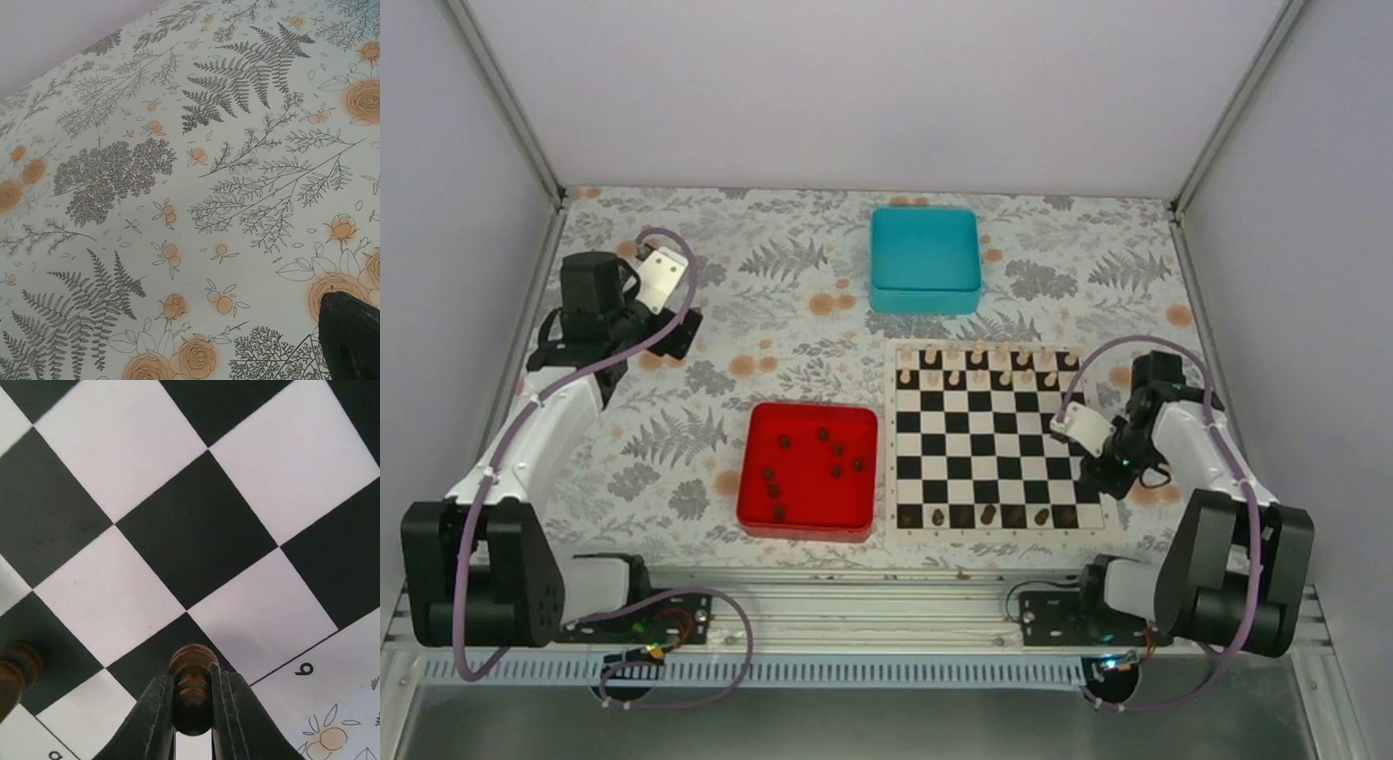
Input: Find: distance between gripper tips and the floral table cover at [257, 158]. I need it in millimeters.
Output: 230
